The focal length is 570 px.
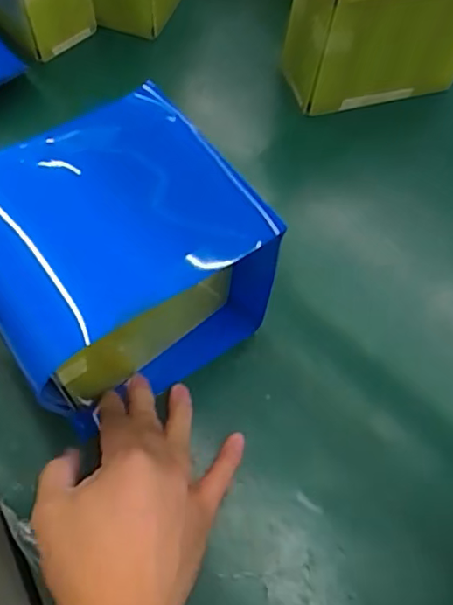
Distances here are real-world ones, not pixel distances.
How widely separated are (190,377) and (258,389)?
4.9cm

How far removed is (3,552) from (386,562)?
707mm

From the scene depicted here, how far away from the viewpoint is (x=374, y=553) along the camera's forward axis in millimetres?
387

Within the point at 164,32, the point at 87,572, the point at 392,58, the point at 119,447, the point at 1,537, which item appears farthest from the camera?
the point at 1,537

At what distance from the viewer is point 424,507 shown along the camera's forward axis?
1.320ft

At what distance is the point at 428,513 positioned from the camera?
0.400 meters

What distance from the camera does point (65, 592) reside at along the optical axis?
280 millimetres

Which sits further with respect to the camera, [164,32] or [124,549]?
[164,32]

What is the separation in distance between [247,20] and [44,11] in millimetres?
207

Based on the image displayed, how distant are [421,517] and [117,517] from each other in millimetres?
212

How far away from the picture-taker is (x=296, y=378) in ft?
1.398

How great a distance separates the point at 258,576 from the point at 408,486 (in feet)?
0.387

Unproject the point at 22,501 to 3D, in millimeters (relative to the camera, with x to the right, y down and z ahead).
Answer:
(-134, 129, 370)

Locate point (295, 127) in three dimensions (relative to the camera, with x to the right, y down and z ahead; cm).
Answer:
(6.2, -16.3, 52.9)

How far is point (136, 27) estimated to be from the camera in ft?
1.784

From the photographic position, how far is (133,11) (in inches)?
20.63

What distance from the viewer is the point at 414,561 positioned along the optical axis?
38.6 cm

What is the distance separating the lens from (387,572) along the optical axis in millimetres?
382

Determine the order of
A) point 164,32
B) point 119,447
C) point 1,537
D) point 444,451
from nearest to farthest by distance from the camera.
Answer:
point 119,447
point 444,451
point 164,32
point 1,537

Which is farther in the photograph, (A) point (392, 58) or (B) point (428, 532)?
(A) point (392, 58)

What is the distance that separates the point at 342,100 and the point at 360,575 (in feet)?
1.231

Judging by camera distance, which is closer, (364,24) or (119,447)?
(119,447)

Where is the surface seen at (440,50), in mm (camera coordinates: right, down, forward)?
(179, -215, 492)
